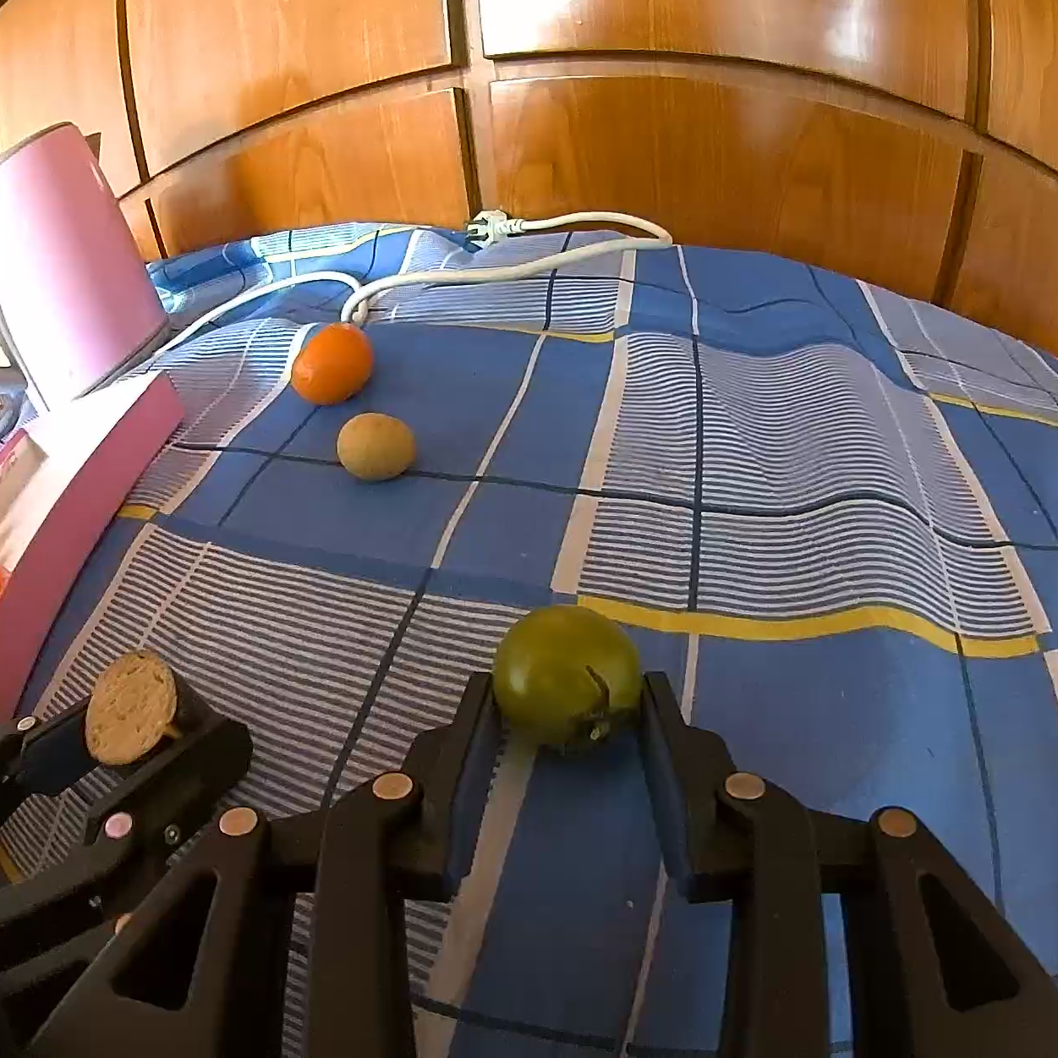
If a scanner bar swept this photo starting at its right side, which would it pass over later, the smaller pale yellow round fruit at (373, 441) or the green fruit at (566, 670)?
the smaller pale yellow round fruit
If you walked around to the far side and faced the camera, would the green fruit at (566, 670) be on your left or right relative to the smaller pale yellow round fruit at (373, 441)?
left
